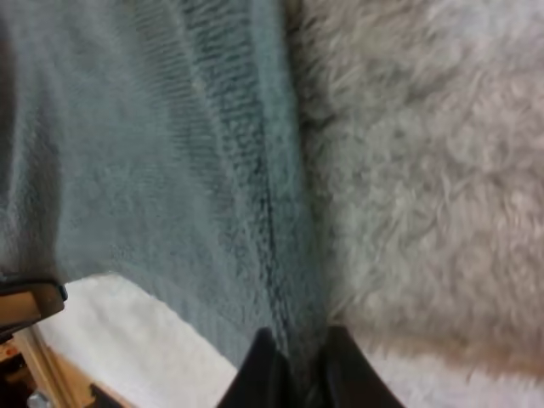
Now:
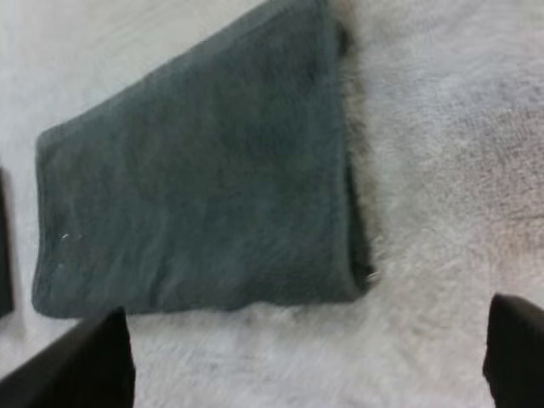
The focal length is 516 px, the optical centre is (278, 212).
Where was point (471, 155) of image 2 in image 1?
out of view
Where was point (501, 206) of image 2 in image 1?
out of view
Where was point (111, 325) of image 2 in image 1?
on the gripper
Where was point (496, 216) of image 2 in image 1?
out of view
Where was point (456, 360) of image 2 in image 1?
out of view
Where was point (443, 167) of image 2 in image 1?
out of view
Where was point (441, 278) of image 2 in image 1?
out of view
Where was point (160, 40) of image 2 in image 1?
out of view
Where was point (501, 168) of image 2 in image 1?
out of view
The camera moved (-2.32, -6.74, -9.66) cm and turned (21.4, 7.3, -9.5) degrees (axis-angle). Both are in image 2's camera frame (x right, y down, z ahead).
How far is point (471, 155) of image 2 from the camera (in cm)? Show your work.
Match in image 1: out of view, so can't triangulate
Depth ≈ 19.2 cm
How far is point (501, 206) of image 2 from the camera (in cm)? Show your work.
Match in image 1: out of view, so can't triangulate
Depth ≈ 18.4 cm
